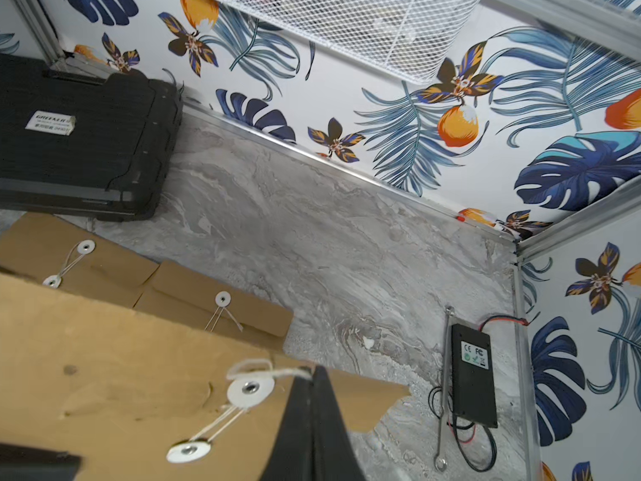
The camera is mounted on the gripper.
left/right shift for the white disc @ (186, 452) (cm; use signs: + is left) ... 8.0
TCP advance needed to reach the white disc @ (186, 452) (cm) ... 3.6
